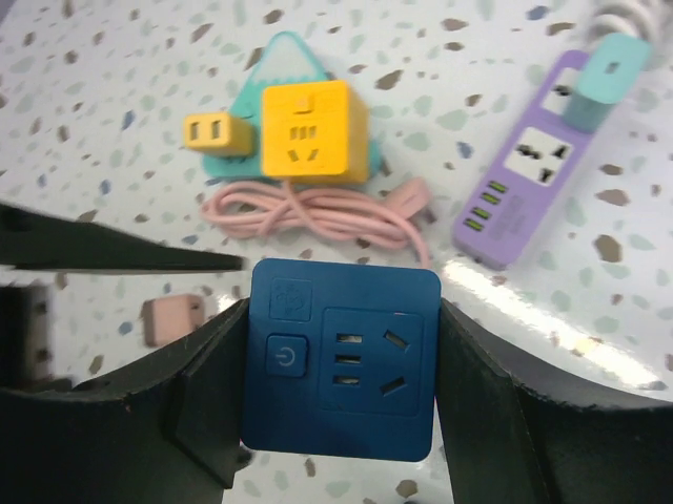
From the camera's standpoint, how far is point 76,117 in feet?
1.452

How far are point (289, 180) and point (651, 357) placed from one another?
27.5 centimetres

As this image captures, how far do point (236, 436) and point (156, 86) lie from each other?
0.410 metres

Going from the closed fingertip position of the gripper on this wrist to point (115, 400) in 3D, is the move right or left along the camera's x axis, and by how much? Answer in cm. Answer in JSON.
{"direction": "left", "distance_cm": 3.2}

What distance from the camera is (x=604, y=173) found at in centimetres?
29.9

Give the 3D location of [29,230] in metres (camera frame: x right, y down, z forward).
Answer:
(-0.103, -0.009, 0.133)

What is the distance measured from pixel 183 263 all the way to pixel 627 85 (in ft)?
0.848

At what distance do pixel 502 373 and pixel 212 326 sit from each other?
0.246 ft

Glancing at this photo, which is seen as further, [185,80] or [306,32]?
[185,80]

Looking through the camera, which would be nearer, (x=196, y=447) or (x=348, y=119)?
(x=196, y=447)

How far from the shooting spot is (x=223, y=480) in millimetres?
108

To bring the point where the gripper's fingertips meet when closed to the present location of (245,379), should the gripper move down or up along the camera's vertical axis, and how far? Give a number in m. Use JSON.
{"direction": "down", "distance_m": 0.019}

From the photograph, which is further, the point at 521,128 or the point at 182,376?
the point at 521,128

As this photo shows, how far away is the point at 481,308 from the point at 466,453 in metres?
0.221

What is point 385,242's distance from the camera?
30.6 cm

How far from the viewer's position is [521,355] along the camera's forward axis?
0.301ft

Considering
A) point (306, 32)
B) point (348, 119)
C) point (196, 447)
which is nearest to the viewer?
point (196, 447)

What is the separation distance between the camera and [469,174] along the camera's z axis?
324 mm

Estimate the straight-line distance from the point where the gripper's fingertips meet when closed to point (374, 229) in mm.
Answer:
158

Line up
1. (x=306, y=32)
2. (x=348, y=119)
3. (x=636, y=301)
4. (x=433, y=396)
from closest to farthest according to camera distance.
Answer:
(x=433, y=396)
(x=348, y=119)
(x=636, y=301)
(x=306, y=32)

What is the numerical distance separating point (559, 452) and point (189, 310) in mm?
331

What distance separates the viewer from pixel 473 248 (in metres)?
0.286

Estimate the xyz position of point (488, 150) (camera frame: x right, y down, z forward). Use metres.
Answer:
(0.113, -0.085, 0.323)

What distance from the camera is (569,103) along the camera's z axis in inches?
10.29

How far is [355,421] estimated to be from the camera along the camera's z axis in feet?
0.398

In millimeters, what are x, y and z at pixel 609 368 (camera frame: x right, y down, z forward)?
(181, 75, 279)

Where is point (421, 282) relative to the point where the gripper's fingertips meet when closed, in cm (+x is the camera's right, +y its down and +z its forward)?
(2.5, -1.0, -2.3)
